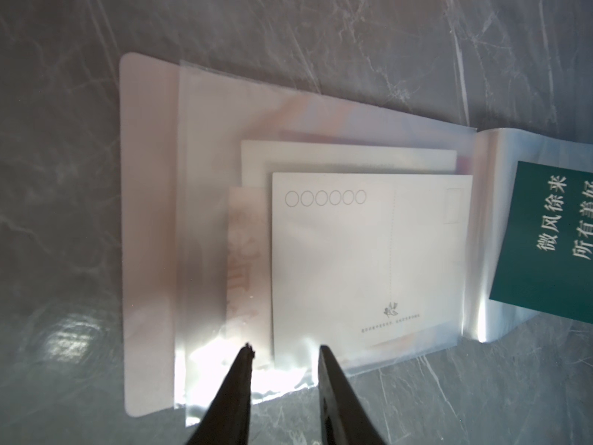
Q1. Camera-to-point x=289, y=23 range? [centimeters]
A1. I'd estimate 12.2 centimeters.

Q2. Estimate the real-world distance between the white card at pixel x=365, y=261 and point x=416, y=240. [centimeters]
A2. Straight line: 3.8 centimeters.

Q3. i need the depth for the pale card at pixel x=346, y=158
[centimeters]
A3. Its depth is about 13.5 centimeters.

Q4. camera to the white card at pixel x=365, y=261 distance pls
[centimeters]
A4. That's 14.0 centimeters.

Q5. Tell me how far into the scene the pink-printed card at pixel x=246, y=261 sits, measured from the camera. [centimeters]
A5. Maybe 11.8 centimeters.

